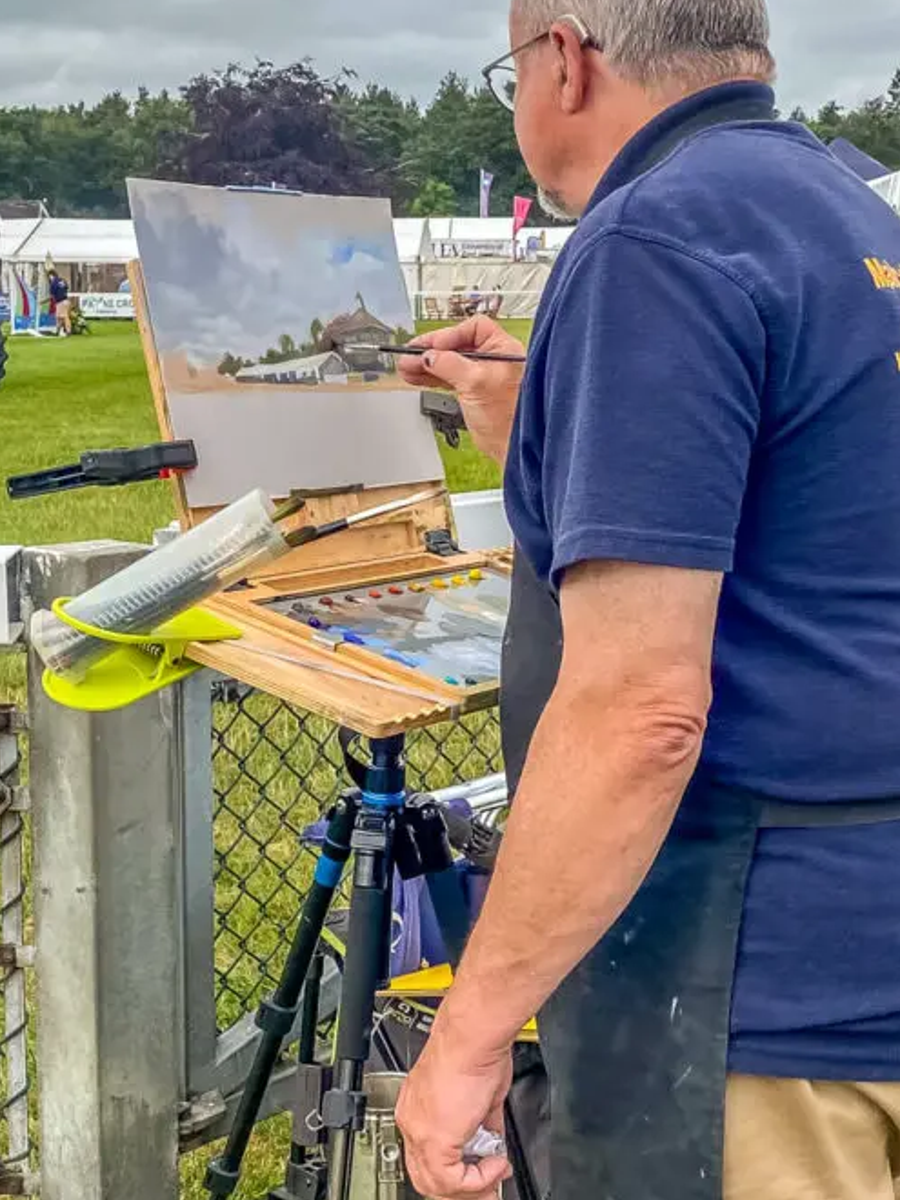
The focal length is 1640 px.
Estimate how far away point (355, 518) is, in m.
2.47
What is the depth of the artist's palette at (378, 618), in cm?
230.7
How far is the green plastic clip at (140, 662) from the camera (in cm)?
198.0
